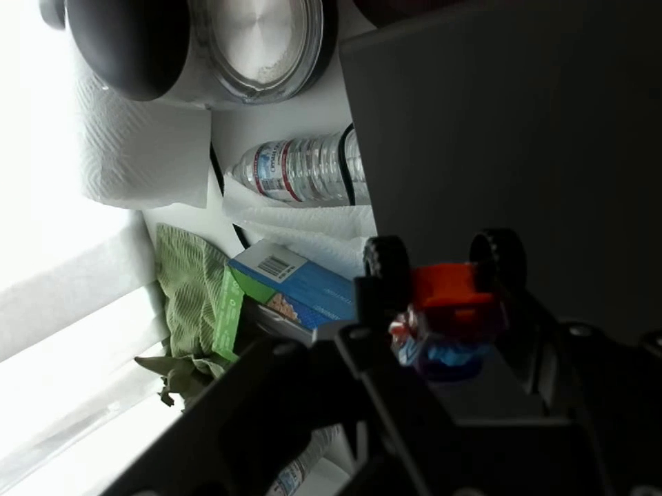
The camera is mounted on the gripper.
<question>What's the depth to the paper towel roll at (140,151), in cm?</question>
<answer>54.4</answer>
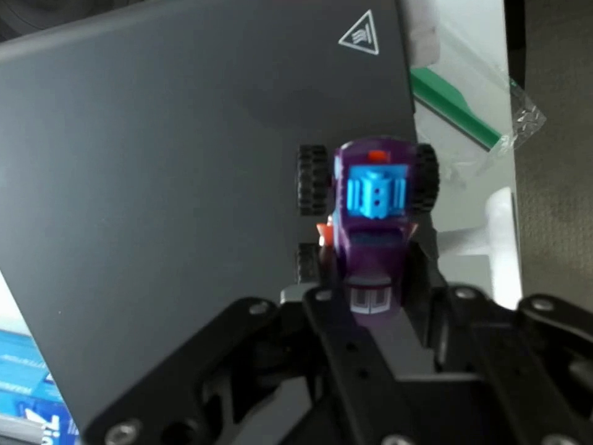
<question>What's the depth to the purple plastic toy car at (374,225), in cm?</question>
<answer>14.7</answer>
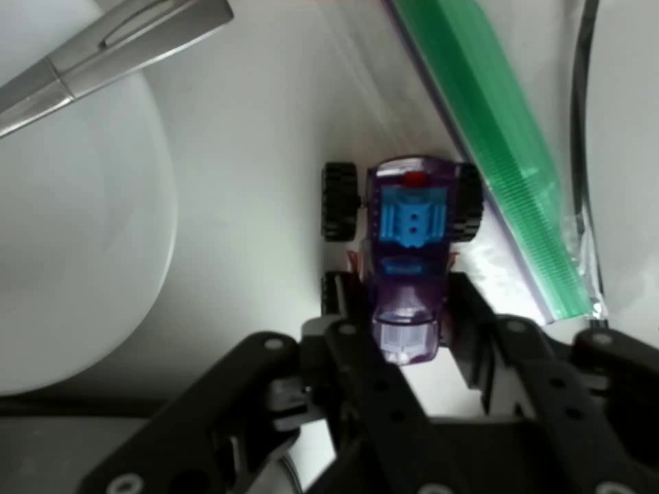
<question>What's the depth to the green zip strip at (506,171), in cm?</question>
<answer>17.5</answer>
